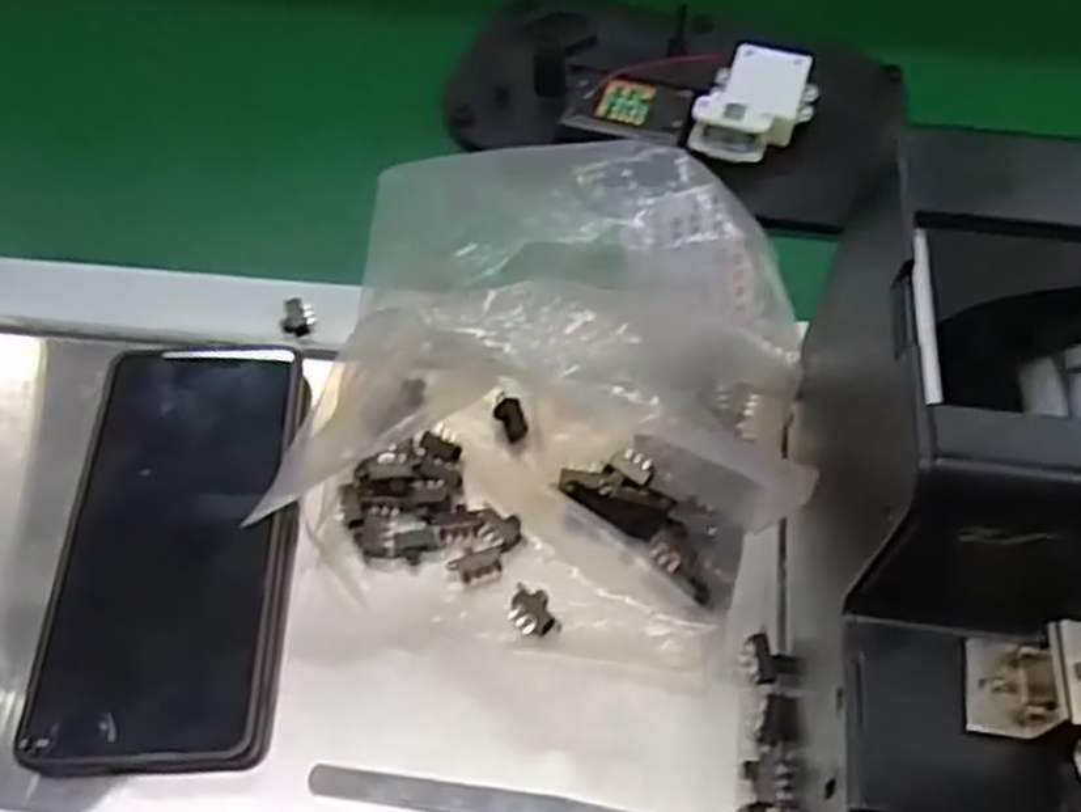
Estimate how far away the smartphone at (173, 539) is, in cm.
34.9
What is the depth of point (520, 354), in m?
0.298
